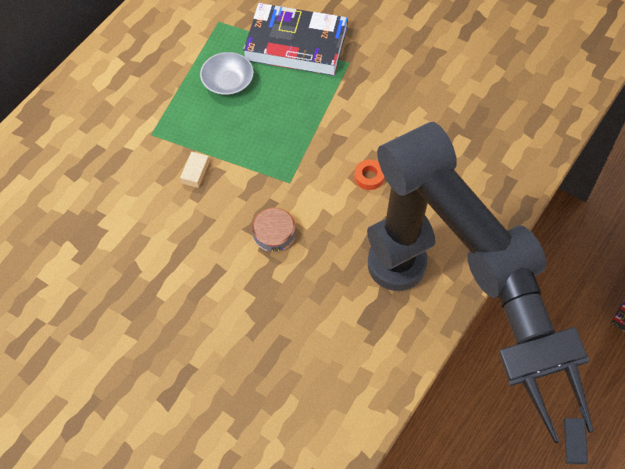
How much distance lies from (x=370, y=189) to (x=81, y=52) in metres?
0.731

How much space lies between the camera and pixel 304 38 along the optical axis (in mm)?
2075

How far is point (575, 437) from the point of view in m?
1.423

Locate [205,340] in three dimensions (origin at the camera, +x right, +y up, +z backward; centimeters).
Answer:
(-20.0, -19.9, -177.0)

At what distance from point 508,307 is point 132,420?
0.701m

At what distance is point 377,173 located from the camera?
6.310 feet

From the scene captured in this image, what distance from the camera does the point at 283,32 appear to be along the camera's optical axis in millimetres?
2084

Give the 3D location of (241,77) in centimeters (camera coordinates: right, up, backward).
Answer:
(-15.6, 34.3, -206.4)

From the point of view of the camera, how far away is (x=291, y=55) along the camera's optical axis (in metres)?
2.052

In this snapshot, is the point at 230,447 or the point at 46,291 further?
the point at 46,291

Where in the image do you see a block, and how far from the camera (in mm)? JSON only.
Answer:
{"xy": [575, 441], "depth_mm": 1420}

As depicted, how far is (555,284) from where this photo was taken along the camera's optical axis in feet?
9.257

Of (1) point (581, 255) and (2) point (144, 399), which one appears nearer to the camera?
(2) point (144, 399)

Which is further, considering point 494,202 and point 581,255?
point 581,255

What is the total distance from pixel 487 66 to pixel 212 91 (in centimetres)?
60.6

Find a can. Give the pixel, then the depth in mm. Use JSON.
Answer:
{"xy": [273, 229], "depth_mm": 1844}

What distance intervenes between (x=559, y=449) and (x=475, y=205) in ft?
4.342

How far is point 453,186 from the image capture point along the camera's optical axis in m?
1.483

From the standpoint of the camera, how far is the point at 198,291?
5.969ft
